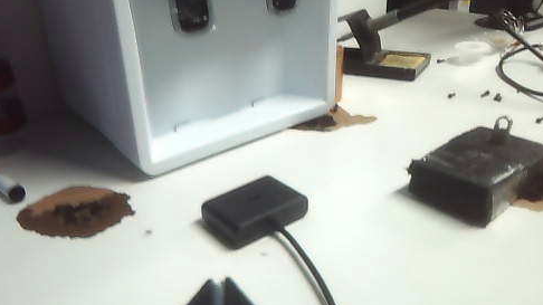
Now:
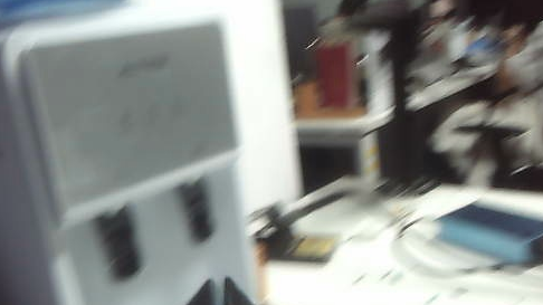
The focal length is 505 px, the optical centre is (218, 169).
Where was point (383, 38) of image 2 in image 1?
out of view
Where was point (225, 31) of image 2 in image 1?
out of view
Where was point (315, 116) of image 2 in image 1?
out of view
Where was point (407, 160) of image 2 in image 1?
out of view
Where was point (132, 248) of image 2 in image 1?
out of view
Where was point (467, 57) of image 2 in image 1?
out of view
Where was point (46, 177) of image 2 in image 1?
out of view
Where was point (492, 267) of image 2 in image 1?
out of view
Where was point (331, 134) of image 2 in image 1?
out of view
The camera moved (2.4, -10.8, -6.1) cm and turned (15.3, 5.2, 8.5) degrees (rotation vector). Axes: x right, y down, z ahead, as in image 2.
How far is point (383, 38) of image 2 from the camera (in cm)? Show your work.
In image 1: out of view, so can't triangulate
Estimated depth ≈ 94.7 cm
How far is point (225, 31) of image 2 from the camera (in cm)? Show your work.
In image 1: out of view, so can't triangulate
Estimated depth ≈ 57.3 cm
